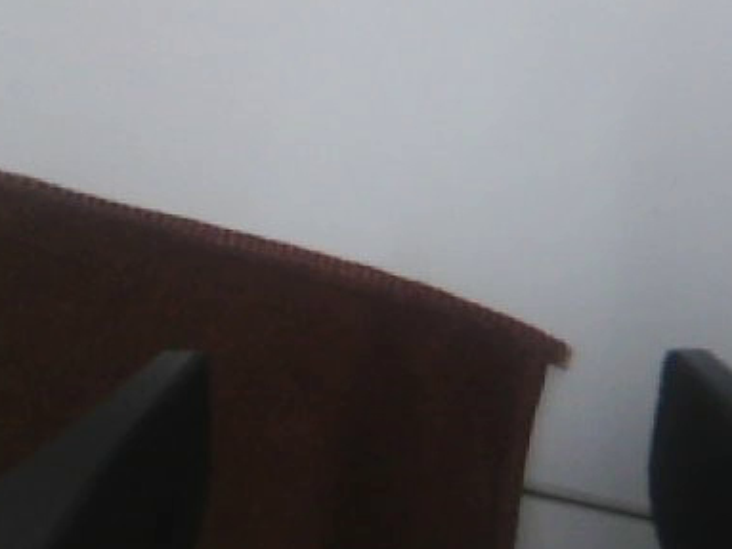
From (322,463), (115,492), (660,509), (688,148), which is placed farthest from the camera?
(688,148)

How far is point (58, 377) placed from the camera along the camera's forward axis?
20.0 cm

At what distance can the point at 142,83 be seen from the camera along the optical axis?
0.233 meters

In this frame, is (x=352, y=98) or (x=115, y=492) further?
(x=352, y=98)

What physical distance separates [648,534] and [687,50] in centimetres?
12.7

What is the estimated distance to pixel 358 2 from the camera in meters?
0.248

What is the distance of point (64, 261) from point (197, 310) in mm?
31

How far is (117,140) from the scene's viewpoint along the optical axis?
0.226 m

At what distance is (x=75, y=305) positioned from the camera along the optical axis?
0.207 meters

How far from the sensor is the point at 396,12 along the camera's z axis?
0.247 m

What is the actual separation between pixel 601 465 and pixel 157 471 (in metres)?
0.121

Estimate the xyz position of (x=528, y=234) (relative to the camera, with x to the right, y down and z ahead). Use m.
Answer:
(0.038, -0.009, 0.221)

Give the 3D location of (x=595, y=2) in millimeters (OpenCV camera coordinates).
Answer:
(63, -74, 253)

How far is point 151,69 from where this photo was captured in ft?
0.770

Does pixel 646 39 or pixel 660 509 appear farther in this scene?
pixel 646 39

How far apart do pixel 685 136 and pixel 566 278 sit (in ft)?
0.174

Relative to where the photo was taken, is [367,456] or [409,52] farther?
[409,52]

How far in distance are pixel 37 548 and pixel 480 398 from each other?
13.4 cm

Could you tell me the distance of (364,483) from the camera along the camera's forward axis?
0.195 metres

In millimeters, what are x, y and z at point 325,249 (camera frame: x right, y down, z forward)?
(-9, -6, 217)

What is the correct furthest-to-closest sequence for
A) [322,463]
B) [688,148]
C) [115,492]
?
[688,148] → [322,463] → [115,492]

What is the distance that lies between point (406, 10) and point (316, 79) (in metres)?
0.033

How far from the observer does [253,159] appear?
0.226 meters
